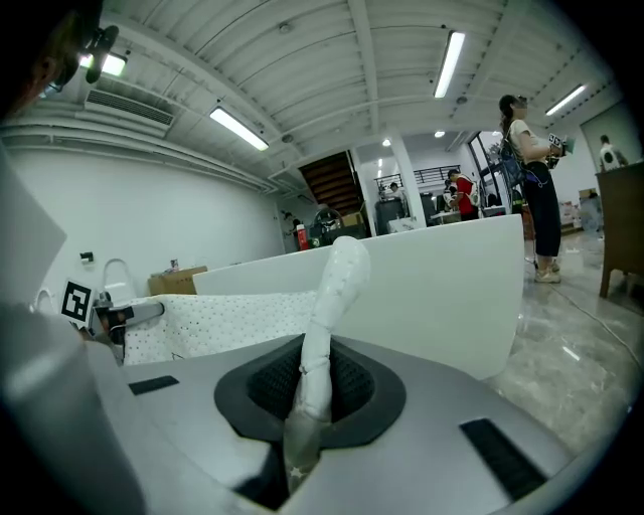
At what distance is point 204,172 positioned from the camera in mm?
2222

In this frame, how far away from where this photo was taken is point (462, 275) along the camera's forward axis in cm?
31.1

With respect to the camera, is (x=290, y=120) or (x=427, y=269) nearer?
(x=427, y=269)

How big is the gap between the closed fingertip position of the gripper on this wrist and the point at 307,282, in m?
0.34

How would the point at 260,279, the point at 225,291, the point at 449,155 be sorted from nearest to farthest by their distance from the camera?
the point at 260,279 → the point at 225,291 → the point at 449,155

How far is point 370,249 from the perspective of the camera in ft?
1.25

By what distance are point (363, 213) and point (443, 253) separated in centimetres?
287.5

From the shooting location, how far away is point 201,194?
2309mm

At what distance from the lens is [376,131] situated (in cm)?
241.5

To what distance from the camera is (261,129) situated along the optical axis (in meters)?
2.08

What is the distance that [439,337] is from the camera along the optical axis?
0.35 metres

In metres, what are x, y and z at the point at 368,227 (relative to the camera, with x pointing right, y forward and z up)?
(0.967, 2.978, 0.619)

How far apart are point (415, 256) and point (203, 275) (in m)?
0.84

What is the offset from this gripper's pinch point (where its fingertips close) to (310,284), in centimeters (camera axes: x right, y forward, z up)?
(-2.4, 34.1, -2.3)

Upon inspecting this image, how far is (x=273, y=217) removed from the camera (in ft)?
14.24

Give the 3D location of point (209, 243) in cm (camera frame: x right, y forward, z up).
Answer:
(-202.0, 242.2, 26.5)

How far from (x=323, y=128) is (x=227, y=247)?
3011 millimetres

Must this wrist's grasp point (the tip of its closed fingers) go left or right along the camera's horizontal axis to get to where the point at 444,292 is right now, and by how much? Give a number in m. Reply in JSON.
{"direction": "right", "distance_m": 0.330}

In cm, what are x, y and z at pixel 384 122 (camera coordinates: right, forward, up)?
(132.1, 239.6, 281.6)

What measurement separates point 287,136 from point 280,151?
3.079 feet

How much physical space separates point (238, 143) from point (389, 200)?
313.4 cm

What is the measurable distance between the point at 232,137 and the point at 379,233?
3.34 metres

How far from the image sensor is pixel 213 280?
1.967 feet

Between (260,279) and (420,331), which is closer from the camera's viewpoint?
(420,331)

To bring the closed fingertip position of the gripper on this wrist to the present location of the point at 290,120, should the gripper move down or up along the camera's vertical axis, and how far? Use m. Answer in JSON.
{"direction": "up", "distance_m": 2.420}

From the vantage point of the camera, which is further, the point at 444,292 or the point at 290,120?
the point at 290,120

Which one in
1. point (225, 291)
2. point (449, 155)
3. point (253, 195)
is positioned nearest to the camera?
point (225, 291)
